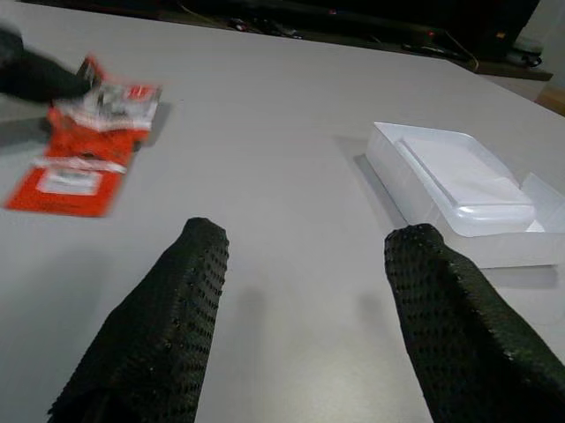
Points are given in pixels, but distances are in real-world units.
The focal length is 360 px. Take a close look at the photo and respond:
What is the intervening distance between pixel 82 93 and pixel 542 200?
32.7 centimetres

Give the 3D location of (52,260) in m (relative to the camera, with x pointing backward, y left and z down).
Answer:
(-0.164, 0.105, 0.024)

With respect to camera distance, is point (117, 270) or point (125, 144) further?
point (125, 144)

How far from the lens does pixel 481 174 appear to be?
0.250m

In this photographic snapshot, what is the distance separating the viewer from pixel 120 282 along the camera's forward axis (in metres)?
0.161

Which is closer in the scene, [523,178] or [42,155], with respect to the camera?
[42,155]

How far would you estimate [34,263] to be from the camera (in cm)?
16.1

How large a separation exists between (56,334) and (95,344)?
97 mm

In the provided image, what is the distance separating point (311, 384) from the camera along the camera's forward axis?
0.456 feet

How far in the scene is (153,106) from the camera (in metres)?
0.274

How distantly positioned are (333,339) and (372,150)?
17.9 cm

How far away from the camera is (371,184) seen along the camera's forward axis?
0.272 meters

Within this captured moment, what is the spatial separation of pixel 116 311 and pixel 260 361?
0.092m

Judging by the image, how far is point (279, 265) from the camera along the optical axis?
0.187 meters

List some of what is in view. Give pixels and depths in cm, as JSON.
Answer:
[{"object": "tray", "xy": [459, 189], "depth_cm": 22.4}, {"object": "wrapper", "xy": [89, 140], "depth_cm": 23.4}]

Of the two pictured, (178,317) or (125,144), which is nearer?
(178,317)

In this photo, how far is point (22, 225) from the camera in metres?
0.178

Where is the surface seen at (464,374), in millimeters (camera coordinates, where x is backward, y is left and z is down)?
(-63, -33, 30)
